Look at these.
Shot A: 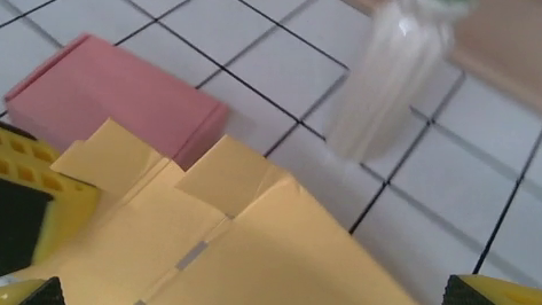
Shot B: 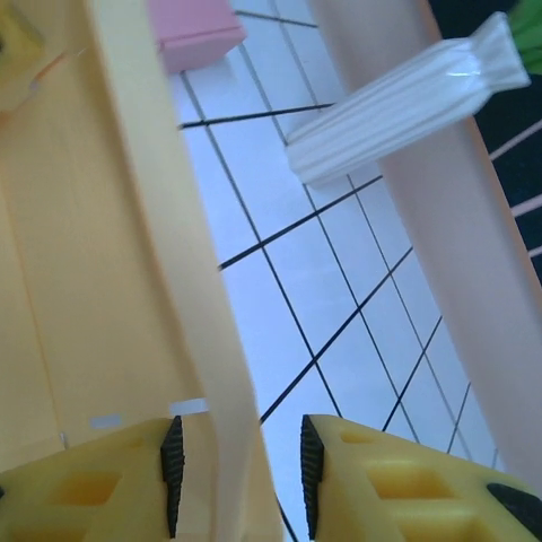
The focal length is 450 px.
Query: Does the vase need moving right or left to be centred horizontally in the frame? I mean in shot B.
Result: Left
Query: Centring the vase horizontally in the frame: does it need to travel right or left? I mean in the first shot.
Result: Left
